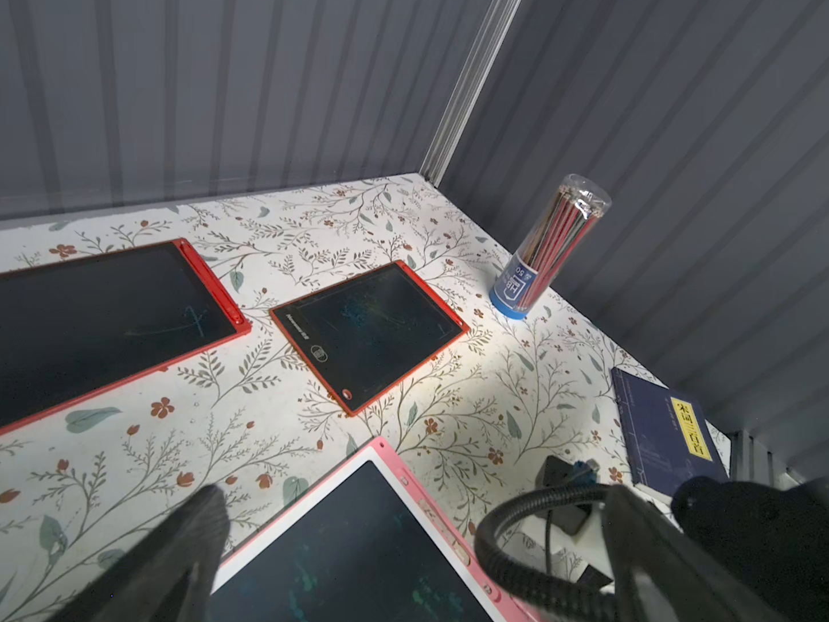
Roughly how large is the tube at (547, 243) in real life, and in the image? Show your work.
Physical span ~ 20.9 cm
Edge pixels: (498, 308), (594, 183)
Span in pixels = sqrt((594 - 498)**2 + (308 - 183)**2) = 158 px
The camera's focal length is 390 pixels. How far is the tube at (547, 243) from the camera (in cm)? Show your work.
Depth = focal length * physical span / span in pixels = 390 * 20.9 / 158 = 51.6 cm
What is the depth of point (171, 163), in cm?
47.9
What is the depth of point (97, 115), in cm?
39.6
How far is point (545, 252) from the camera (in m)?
0.530
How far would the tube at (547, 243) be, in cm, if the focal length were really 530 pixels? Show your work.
Depth = focal length * physical span / span in pixels = 530 * 20.9 / 158 = 70.1 cm
